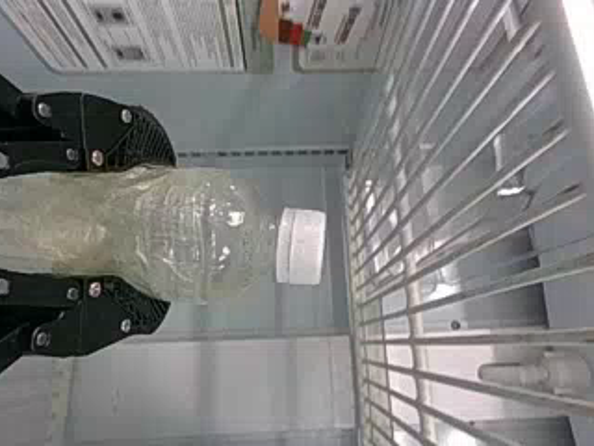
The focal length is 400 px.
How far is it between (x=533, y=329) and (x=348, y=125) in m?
0.28

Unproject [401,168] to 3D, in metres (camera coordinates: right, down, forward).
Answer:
(0.065, -0.034, 0.249)

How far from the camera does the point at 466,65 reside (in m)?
0.15

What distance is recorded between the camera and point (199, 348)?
1.281ft

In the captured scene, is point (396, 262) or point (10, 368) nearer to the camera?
point (396, 262)

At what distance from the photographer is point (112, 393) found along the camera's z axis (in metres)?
0.38

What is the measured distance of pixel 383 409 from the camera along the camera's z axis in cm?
30.6

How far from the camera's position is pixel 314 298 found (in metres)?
0.42

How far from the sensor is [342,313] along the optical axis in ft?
1.36

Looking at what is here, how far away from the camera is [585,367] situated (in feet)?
1.12

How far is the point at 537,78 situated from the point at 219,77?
9.91 inches

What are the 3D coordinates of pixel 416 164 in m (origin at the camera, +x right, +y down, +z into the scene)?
(0.068, -0.033, 0.228)

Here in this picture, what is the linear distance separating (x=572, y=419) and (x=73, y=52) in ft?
1.67

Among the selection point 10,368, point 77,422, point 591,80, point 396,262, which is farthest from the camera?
point 77,422

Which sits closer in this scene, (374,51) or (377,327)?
(374,51)

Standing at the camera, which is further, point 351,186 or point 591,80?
point 351,186

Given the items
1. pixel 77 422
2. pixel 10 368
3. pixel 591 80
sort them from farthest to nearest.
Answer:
pixel 77 422, pixel 10 368, pixel 591 80

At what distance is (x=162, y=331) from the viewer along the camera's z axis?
0.40 metres

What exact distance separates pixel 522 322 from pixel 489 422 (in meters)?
0.10

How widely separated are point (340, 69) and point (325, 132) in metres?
0.09

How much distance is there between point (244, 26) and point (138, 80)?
0.337 ft

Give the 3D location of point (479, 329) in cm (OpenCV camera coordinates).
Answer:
(18.5, 10.8, 40.3)

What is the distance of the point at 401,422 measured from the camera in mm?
252
